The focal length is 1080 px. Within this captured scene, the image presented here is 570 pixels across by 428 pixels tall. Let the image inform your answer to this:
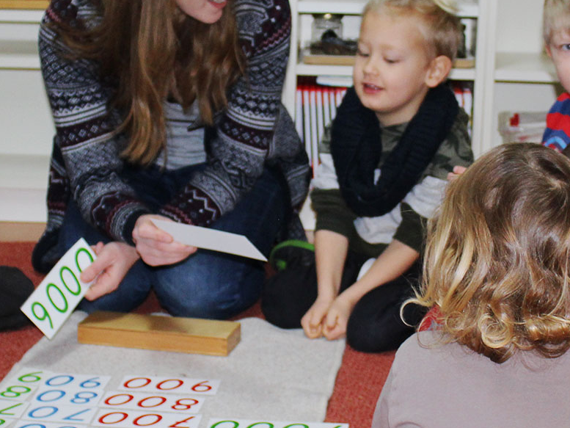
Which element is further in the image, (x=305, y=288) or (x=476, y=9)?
(x=476, y=9)

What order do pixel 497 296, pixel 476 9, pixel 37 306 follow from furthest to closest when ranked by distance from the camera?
pixel 476 9 → pixel 37 306 → pixel 497 296

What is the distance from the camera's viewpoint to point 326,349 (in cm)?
187

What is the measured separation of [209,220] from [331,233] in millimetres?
223

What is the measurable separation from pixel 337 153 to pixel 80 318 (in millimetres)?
562

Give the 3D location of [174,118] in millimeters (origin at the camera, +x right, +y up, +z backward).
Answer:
(-208, 181, -2059)

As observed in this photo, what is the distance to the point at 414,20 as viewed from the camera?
1.89 meters

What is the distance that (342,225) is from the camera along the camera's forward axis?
200cm

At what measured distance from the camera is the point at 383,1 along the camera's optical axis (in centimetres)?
193

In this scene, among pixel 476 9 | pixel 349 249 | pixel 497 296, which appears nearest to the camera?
pixel 497 296

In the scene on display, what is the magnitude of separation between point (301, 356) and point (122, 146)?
0.52 meters

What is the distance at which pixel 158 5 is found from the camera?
179cm

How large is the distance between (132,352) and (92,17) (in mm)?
588

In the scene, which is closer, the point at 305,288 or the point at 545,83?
the point at 305,288

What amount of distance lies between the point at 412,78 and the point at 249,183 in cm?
37

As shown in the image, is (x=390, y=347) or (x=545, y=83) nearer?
(x=390, y=347)

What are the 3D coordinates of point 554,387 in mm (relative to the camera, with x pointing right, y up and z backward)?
(251, -161, -1005)

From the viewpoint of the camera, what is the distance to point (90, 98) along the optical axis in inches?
75.3

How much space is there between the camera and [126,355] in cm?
182

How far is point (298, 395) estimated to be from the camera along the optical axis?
1676 mm

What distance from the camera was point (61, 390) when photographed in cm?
165

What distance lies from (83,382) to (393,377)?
30.1 inches

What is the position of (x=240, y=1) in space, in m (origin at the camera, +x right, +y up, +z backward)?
(-0.08, 0.38, -1.95)
